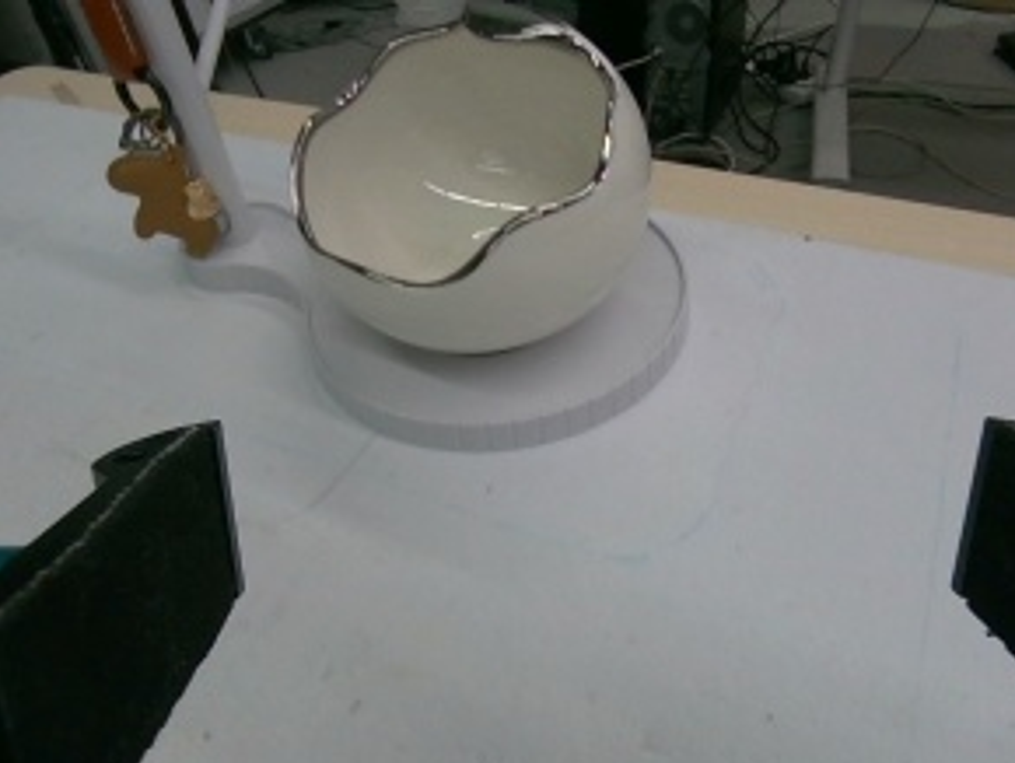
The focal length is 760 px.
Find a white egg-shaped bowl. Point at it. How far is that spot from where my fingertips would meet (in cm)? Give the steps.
Where the fingertips would meet: at (574, 463), depth ≈ 11.2 cm
White egg-shaped bowl: at (470, 166), depth ≈ 32.9 cm
Forward = object depth − fingertip depth = 32.9 − 11.2 = 21.7 cm
Right of the fingertips ≈ -2.8 cm
Down from the fingertips ≈ -11.6 cm
Distance = √(forward² + right² + down²) = √(21.7² + (-2.8)² + (-11.6)²) = 24.8 cm
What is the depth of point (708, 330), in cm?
32.4
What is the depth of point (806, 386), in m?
0.30
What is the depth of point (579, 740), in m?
0.21
